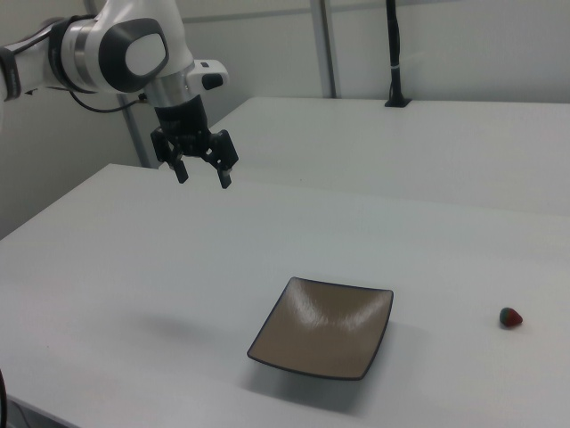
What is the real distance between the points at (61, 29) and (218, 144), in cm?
27.3
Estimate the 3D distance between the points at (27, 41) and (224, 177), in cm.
35.1
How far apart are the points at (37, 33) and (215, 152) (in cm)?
30.8
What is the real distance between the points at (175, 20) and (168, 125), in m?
0.16
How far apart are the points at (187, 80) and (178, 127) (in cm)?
7.7
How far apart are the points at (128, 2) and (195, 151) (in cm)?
25.2
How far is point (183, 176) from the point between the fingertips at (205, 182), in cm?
4.5
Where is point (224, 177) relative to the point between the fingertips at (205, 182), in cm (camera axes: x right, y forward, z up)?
3.9, -4.0, 0.5
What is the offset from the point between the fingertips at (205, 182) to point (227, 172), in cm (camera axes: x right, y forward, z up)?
4.3, -3.9, 1.4
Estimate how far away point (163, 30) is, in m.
0.75
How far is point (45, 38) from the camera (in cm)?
72.6
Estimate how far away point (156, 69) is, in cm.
73.9
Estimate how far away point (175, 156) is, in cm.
91.5
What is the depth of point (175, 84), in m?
0.80
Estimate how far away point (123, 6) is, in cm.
70.8
